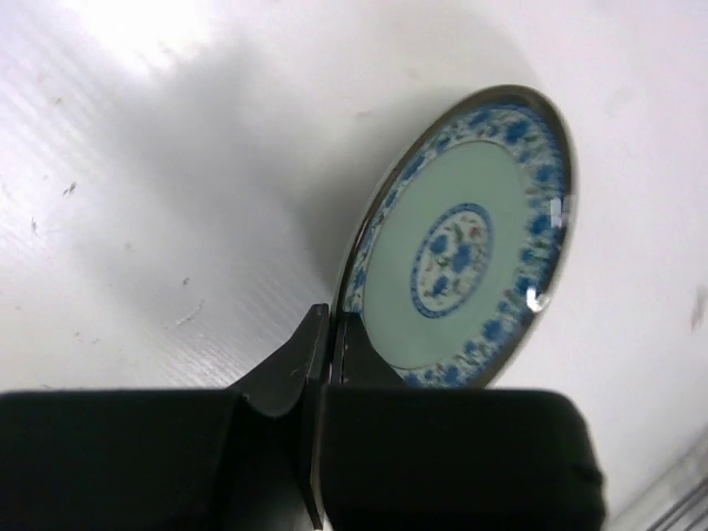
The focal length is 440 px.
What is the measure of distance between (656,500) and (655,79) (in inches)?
13.82

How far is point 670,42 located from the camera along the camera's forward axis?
21.4cm

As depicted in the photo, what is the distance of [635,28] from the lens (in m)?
0.204

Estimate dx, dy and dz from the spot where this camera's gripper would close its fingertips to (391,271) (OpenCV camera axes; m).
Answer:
(0.021, -0.016, 0.022)

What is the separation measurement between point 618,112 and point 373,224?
0.531 feet

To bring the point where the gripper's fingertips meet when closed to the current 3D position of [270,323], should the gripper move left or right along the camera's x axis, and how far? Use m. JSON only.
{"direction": "left", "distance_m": 0.031}

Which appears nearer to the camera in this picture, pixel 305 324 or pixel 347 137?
pixel 305 324

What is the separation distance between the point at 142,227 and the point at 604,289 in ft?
0.823

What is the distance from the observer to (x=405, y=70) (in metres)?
0.175

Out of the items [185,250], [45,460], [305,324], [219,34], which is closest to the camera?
[45,460]

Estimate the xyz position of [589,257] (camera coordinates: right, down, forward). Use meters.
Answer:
(0.134, -0.007, 0.246)

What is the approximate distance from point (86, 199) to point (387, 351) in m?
0.129

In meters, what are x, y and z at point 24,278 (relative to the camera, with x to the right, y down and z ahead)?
(-0.120, 0.003, 0.156)

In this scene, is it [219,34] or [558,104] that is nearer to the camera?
[219,34]

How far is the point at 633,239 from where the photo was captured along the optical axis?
9.94 inches

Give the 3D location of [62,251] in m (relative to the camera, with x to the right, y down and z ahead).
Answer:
(-0.107, -0.007, 0.157)

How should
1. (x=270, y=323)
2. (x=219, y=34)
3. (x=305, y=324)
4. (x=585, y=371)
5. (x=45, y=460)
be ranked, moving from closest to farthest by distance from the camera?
(x=45, y=460), (x=305, y=324), (x=219, y=34), (x=270, y=323), (x=585, y=371)

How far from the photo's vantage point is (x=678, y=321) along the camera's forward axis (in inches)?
11.63

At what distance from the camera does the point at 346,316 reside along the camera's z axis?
0.133 metres

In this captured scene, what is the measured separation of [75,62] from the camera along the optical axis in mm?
140

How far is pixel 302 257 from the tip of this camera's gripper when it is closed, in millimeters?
46

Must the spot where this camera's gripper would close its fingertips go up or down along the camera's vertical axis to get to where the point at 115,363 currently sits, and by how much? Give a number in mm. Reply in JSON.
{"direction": "down", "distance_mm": 22}

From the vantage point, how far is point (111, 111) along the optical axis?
0.147 m

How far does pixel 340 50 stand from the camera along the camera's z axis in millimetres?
165

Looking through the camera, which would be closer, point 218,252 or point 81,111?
point 81,111

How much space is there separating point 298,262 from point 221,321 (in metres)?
0.041

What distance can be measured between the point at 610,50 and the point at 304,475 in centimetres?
23.2
